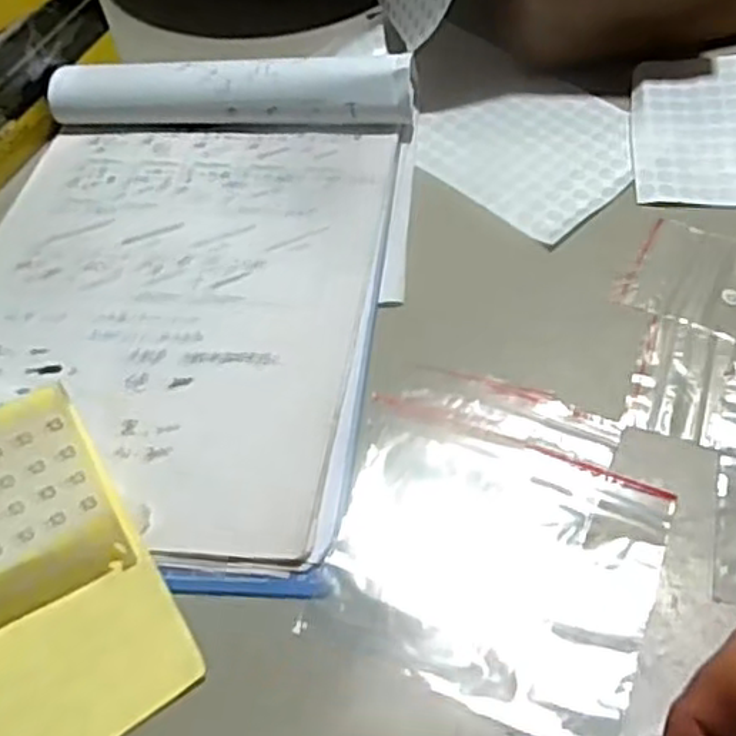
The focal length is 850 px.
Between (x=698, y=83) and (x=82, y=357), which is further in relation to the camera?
(x=698, y=83)

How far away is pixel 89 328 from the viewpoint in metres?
0.44

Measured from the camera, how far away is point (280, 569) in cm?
36.0

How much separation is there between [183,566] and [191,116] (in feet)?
0.91

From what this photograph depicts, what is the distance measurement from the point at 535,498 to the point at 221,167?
10.52 inches

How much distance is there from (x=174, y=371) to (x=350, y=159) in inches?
6.37

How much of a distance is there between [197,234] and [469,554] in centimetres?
23.1

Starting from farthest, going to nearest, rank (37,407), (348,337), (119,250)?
(119,250) → (348,337) → (37,407)

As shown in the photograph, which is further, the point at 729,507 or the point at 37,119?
the point at 37,119

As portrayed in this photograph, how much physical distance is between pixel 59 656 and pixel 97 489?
0.200 feet

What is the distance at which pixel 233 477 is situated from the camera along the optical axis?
38.7 cm

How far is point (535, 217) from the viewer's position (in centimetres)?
46.1

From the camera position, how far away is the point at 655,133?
48.3 cm

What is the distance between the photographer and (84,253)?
0.47 metres

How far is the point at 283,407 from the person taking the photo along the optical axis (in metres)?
0.41

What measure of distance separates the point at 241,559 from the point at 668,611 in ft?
0.56

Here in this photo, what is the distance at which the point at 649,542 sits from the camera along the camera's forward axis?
1.141ft

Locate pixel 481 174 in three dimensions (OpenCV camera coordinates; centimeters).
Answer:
(6.7, -11.4, 48.8)

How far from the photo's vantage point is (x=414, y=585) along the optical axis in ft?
1.14

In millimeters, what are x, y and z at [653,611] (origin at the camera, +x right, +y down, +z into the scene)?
(111, 93, 332)

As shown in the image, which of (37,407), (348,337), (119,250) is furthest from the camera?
(119,250)

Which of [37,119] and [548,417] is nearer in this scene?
[548,417]

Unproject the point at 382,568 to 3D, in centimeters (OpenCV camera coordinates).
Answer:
(0.8, 7.8, 35.2)
